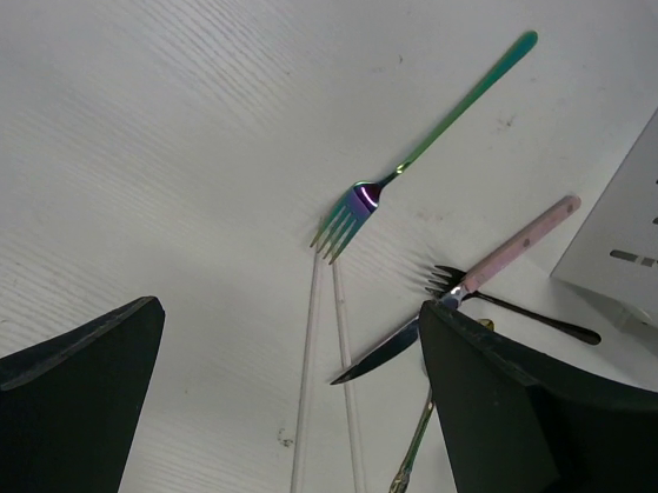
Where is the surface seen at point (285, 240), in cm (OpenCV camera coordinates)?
(-2.8, -0.4, 29.0)

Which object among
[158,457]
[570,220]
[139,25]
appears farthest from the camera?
[570,220]

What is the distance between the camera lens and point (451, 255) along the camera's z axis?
1.108 ft

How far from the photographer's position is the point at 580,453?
6.5cm

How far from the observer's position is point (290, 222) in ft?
0.947

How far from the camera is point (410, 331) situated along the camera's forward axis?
1.094ft

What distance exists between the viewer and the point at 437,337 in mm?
135

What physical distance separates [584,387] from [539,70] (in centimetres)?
31.0

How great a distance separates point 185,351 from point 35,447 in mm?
210

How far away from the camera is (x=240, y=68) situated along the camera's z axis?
0.258 metres

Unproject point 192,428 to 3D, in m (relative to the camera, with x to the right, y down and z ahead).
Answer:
(-0.090, 0.120, 0.296)

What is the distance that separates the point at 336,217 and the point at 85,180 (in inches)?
5.79

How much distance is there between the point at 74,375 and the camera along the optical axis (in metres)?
0.092

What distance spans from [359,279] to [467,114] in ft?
0.438

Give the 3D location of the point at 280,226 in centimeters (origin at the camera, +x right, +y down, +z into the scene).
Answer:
(-3.0, -1.2, 28.7)

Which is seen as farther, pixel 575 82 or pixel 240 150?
pixel 575 82

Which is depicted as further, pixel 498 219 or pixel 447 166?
pixel 498 219

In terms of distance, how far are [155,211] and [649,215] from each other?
336 millimetres

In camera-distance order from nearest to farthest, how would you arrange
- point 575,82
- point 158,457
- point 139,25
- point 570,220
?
1. point 139,25
2. point 158,457
3. point 575,82
4. point 570,220

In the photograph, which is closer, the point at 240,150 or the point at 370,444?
the point at 240,150

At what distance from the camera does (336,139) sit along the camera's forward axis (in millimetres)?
287

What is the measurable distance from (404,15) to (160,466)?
12.86 inches

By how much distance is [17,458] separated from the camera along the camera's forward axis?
0.241ft
